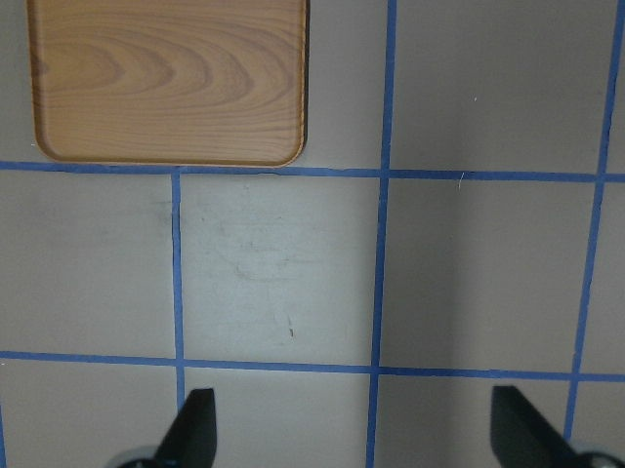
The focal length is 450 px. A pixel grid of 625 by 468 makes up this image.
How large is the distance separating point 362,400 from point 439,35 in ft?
1.42

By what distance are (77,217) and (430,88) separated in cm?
43.4

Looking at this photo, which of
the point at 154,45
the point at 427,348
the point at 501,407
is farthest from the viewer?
the point at 427,348

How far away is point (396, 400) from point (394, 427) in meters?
0.04

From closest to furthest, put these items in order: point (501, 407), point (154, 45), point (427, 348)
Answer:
1. point (501, 407)
2. point (154, 45)
3. point (427, 348)

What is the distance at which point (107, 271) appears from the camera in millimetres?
545

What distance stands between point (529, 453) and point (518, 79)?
18.36 inches

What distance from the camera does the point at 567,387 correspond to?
1.791 feet

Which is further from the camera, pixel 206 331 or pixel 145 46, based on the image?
pixel 206 331

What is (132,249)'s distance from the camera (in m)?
0.54

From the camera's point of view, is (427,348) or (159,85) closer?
(159,85)

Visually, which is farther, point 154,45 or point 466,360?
point 466,360

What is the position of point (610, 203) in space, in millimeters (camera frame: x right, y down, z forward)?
(333, -34, 510)

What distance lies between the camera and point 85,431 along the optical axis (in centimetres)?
57.9

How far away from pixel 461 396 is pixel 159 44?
542 millimetres

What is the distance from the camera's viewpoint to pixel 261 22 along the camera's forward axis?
0.49 meters

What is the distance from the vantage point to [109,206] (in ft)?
1.75

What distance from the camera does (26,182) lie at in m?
0.53

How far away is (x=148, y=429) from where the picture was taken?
575 mm

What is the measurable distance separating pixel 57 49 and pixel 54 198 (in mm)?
169

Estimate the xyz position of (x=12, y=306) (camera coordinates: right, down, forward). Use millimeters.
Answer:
(-376, 91, 556)

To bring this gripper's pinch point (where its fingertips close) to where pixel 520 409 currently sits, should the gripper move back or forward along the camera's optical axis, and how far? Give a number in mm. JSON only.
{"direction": "back", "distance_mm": 32}

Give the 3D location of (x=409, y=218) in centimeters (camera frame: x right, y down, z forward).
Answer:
(10.7, -1.7, 52.1)

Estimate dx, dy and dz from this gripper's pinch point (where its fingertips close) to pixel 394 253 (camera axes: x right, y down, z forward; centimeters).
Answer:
(7.8, -3.5, 36.8)

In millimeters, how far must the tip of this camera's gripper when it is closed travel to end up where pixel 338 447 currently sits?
460

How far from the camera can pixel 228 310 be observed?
21.53 inches

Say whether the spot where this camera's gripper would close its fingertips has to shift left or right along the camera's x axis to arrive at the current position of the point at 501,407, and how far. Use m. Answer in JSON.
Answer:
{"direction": "right", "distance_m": 0.045}
